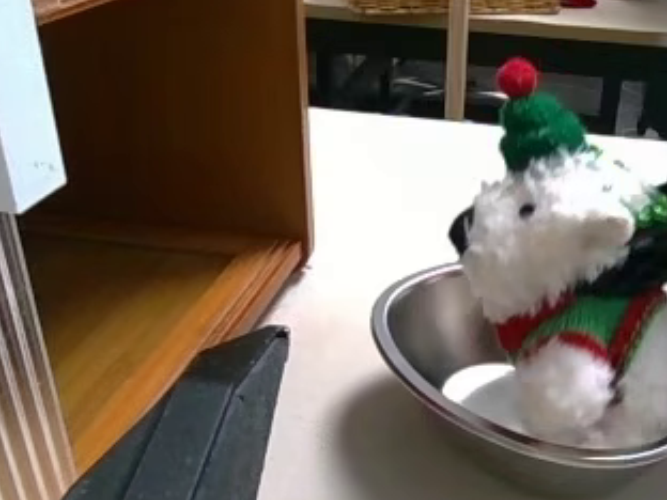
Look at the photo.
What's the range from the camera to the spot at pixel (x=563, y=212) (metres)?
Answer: 0.267 metres
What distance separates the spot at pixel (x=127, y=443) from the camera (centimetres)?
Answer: 8.1 centimetres
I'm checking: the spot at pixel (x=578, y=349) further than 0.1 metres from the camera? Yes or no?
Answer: Yes
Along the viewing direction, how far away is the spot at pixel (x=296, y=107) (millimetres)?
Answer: 398 millimetres
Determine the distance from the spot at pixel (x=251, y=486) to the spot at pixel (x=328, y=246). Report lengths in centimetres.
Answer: 38.1 centimetres
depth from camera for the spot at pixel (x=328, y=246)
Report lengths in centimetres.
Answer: 47.5 centimetres
